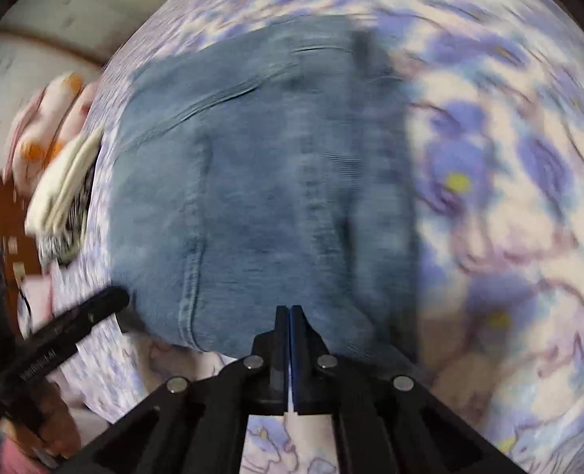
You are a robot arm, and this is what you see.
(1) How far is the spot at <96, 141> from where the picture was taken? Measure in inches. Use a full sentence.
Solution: Along the camera's viewing axis, the spot at <96, 141> is 16.6 in out.
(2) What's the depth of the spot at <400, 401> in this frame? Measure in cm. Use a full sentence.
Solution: The camera is separated from the spot at <400, 401> by 5.5 cm.
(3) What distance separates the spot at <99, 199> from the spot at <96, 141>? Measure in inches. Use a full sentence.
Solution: Going straight from the spot at <99, 199> to the spot at <96, 141> covers 8.2 in.
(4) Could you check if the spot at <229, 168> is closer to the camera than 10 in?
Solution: yep
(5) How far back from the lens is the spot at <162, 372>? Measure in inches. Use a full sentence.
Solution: The distance between the lens and the spot at <162, 372> is 8.0 in.
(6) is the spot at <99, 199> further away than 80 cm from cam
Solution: nope
